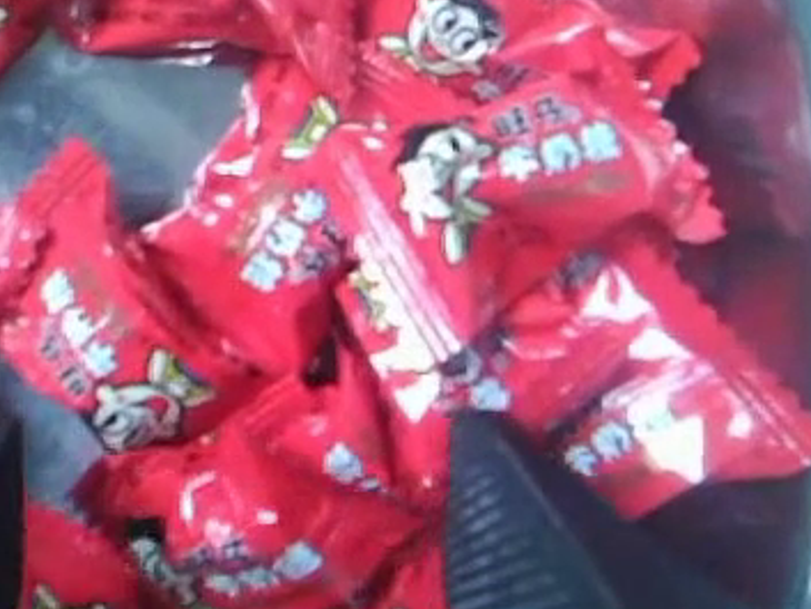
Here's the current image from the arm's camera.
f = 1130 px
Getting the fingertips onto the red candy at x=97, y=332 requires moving 1.6 cm to the left, 0.9 cm up and 1.7 cm forward.
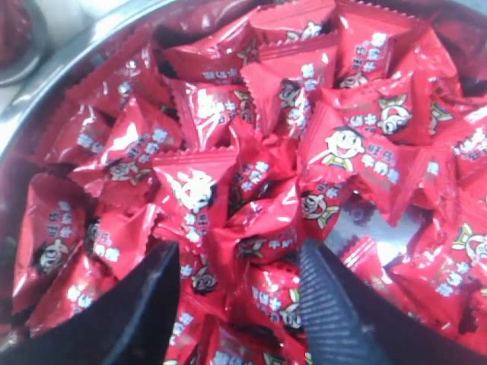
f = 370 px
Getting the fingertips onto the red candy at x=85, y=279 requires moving 5.5 cm to the left, 1.2 cm down and 1.1 cm forward.
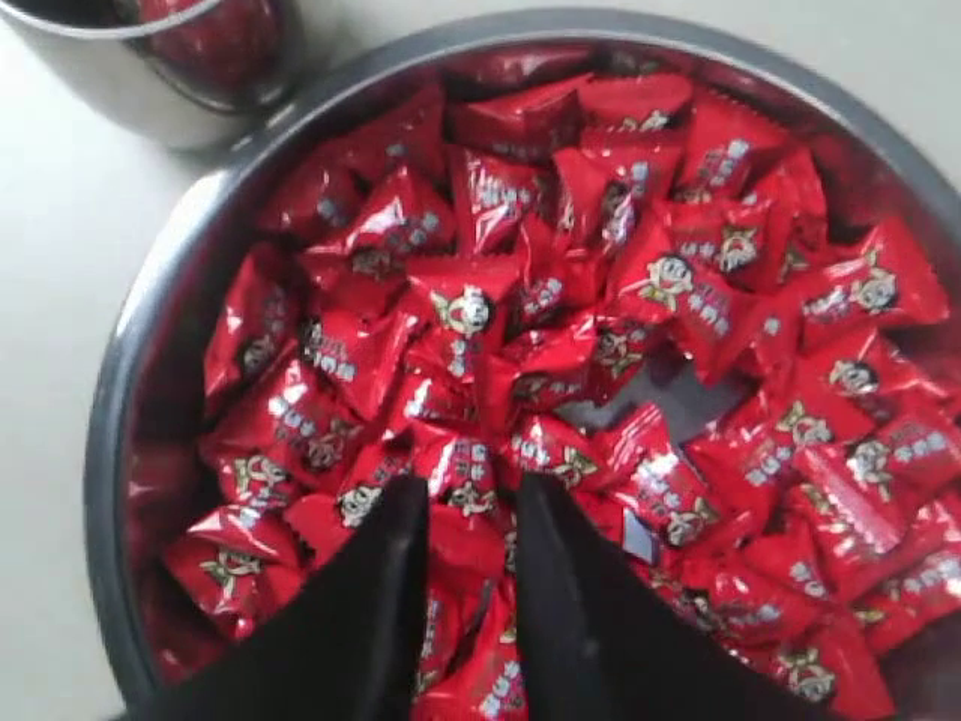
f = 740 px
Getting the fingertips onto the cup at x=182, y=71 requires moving 6.1 cm to the left, 6.8 cm up and 6.5 cm forward.
